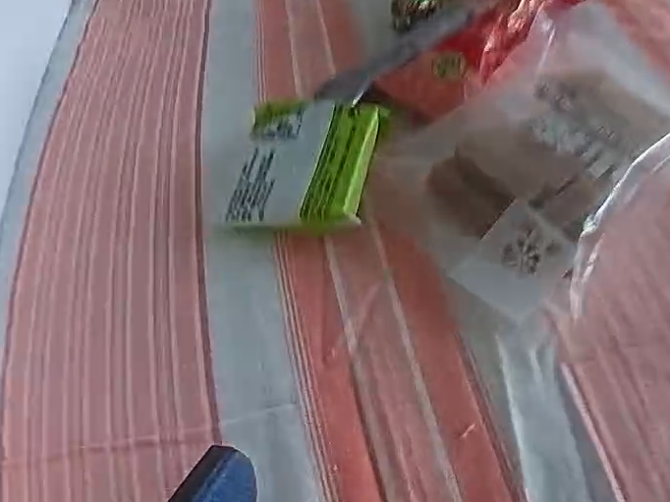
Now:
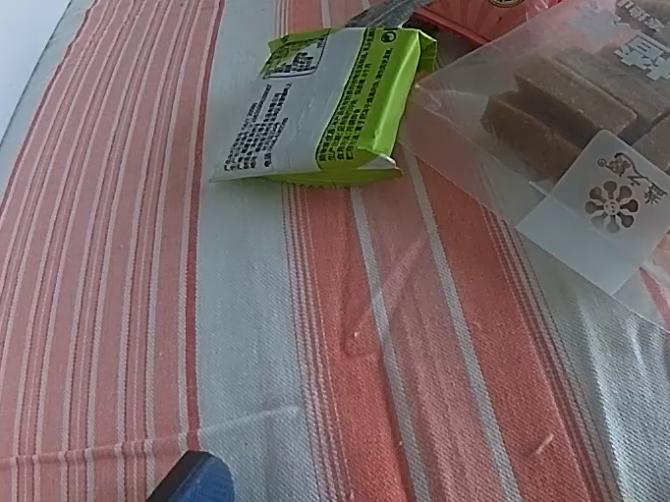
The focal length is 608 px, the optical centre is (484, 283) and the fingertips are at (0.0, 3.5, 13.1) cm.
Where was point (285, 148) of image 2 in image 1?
[275, 205]
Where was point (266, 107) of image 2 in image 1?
[257, 167]
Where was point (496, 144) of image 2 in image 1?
[435, 204]
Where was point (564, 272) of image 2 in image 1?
[483, 308]
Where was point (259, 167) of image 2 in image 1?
[255, 220]
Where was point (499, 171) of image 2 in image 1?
[437, 227]
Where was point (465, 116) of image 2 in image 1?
[412, 180]
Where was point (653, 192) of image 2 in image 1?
[552, 247]
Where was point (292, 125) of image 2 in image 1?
[279, 186]
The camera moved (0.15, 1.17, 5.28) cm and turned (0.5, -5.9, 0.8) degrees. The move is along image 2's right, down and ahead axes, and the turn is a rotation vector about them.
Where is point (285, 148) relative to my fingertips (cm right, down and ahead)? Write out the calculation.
Same point in image 1: (275, 205)
Lens distortion: small
Without the rotation = (275, 205) rotated by (-0.5, 5.9, -0.8) degrees = (342, 215)
Parallax in y = 215 − 148 = 67 px
Pixels from centre = 215 − 283 = -68 px
Depth = (focal length × move down − pixels from centre × move ahead) ÷ parallax = (608 × 1.17 − (-68) × 5.28) ÷ 67 = (711.36 − (-359.04)) ÷ 67 = 1070.4 ÷ 67 = 16.0 cm
Right of the camera ≈ -5.5 cm
Down from the camera ≈ -3.8 cm
From the fingertips = (right, down, depth) − fingertips = (-5.5, -3.8, 16.0) − (0.0, 3.5, 13.1) = (-5.5, -7.3, 2.9) cm
Between the fingers? no
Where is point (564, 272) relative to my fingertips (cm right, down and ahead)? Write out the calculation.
Same point in image 1: (483, 308)
Lens distortion: small
Without the rotation = (483, 308) rotated by (-0.5, 5.9, -0.8) degrees = (546, 313)
Parallax in y = 313 − 272 = 41 px
Pixels from centre = 313 − 283 = 30 px
Depth = (focal length × move down − pixels from centre × move ahead) ÷ parallax = (608 × 1.17 − 30 × 5.28) ÷ 41 = (711.36 − 158.4) ÷ 41 = 552.96 ÷ 41 = 13.5 cm
Right of the camera = (x − centre x) × depth ÷ focal length = (564 − 484) × 13.5 ÷ 608 = 1.8 cm
Down from the camera = (y − centre y) × depth ÷ focal length = (272 − 283) × 13.5 ÷ 608 = -0.2 cm
From the fingertips = (right, down, depth) − fingertips = (1.8, -0.2, 13.5) − (0.0, 3.5, 13.1) = (1.8, -3.7, 0.4) cm
Between the fingers? no
